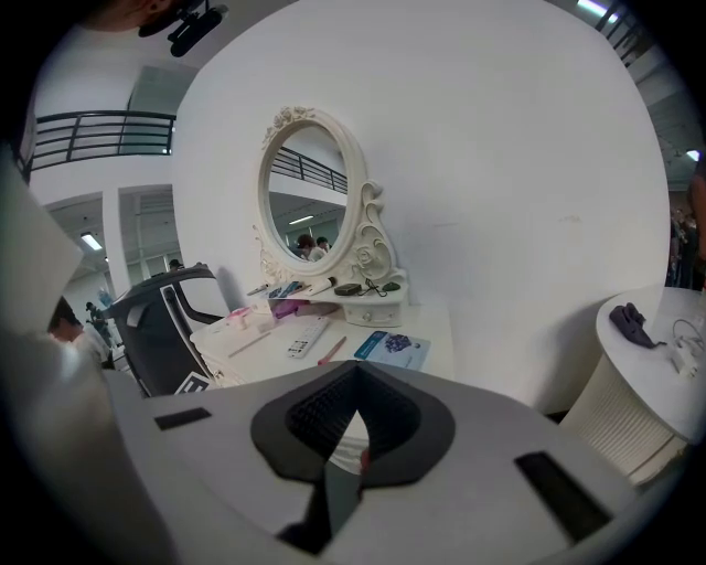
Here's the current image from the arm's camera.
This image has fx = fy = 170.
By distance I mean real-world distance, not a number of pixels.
A straight line from pixel (329, 423) to pixel (341, 240) would be 51.7 centimetres long.
The real-world distance between pixel (280, 298) and pixel (407, 138) is approximately 67.8 centimetres.
From the look of it, pixel (280, 298) is 58.5 centimetres from the camera.
The distance between the camera and pixel (414, 386) comes out to 6.8 centimetres.
Comparing pixel (308, 298) and pixel (329, 423), the smaller distance from the camera belongs to pixel (329, 423).
From pixel (308, 298) to pixel (458, 340) it is 52.8 centimetres.
The camera is separated from pixel (341, 240) by 53.8 centimetres.
The camera sees pixel (407, 138) at a depth of 39.3 centimetres.
